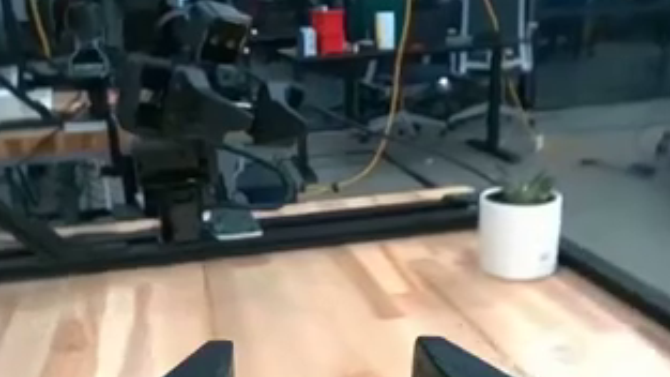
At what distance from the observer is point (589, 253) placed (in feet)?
2.306

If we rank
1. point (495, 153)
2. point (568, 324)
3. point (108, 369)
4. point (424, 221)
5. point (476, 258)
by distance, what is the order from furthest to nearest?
point (495, 153), point (424, 221), point (476, 258), point (568, 324), point (108, 369)

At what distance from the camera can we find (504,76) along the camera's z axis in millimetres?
5039

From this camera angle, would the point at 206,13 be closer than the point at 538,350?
No

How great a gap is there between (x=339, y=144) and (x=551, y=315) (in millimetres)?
4549

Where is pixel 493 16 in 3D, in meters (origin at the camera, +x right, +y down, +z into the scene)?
(1.031, -1.124, 4.864)

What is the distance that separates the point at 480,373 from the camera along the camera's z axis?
0.092 meters

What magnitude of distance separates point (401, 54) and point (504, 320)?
13.006 ft

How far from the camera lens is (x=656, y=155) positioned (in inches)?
181.04

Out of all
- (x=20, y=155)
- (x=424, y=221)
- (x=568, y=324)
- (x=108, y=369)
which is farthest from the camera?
(x=20, y=155)

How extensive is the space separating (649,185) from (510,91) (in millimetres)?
1296

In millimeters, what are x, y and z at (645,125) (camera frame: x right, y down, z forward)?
(2073, -410, 4962)

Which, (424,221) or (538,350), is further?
(424,221)

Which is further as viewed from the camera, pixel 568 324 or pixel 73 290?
pixel 73 290

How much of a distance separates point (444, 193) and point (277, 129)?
36.1cm

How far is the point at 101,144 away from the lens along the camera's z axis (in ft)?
5.540

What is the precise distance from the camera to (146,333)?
591 mm

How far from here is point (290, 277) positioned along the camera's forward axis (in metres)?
0.712

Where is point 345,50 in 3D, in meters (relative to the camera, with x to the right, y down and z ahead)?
(0.053, -0.824, 4.352)

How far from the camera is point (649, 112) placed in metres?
4.950

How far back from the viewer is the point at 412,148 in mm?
5015

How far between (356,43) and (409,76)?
0.750 metres

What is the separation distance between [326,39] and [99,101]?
9.115 ft
